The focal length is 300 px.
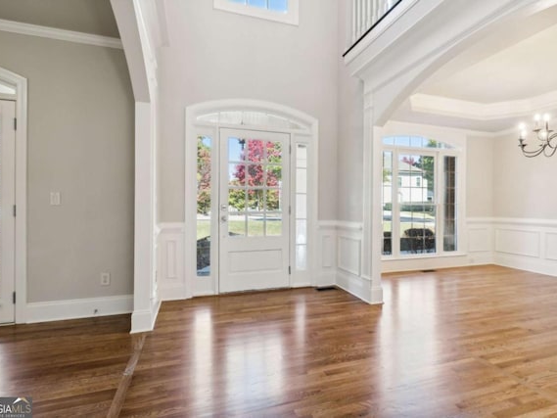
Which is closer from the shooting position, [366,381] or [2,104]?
[366,381]

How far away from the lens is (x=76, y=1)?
100 inches

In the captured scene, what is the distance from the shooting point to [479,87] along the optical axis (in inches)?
176

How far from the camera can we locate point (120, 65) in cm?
315

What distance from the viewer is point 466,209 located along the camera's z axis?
5.80m

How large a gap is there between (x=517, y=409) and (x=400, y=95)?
2744mm

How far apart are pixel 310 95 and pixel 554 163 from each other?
441cm

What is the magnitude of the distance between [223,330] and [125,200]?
1.70 m

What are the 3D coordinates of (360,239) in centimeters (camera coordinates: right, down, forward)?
(104, 38, 378)

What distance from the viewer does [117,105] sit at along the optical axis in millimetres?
3175

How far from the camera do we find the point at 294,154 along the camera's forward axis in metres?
4.17

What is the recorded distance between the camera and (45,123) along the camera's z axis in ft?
9.82

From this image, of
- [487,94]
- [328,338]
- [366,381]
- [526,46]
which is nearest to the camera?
[366,381]

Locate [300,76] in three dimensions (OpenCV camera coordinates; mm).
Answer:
(299, -1815, 4141)

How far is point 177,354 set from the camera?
2358 millimetres

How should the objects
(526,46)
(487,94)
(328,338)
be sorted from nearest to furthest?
1. (328,338)
2. (526,46)
3. (487,94)

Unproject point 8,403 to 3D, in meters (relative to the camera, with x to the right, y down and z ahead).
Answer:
(-1.59, 1.15, 1.80)

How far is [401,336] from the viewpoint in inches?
105

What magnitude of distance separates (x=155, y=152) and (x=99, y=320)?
1.77m

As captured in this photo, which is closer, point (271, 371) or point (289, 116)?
point (271, 371)

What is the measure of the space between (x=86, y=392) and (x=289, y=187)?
118 inches

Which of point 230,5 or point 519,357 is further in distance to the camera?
point 230,5

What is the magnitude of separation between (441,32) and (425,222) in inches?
149
